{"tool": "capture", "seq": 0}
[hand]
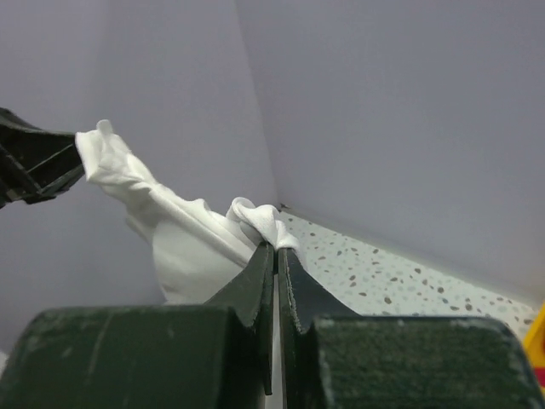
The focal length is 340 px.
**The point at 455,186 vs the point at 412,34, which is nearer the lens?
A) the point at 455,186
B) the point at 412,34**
B

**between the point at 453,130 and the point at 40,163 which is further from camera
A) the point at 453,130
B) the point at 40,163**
A

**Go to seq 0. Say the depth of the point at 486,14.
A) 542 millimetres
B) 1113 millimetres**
A

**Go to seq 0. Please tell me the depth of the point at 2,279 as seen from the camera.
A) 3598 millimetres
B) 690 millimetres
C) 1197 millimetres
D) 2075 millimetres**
B

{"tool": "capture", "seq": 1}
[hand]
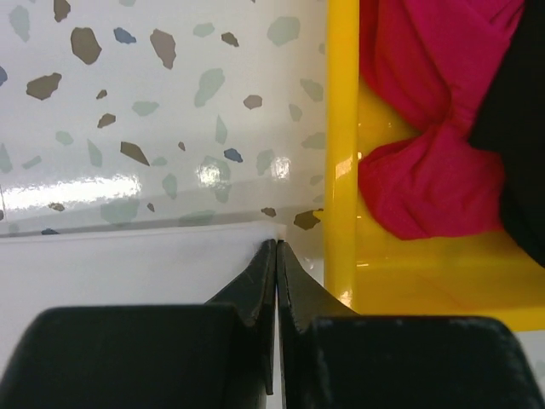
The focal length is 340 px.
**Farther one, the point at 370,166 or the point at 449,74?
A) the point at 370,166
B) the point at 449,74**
A

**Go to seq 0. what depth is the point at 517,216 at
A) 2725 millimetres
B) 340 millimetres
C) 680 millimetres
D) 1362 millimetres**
C

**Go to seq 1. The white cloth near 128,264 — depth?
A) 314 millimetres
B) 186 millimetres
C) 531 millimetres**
B

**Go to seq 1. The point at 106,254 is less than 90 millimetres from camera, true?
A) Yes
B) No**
B

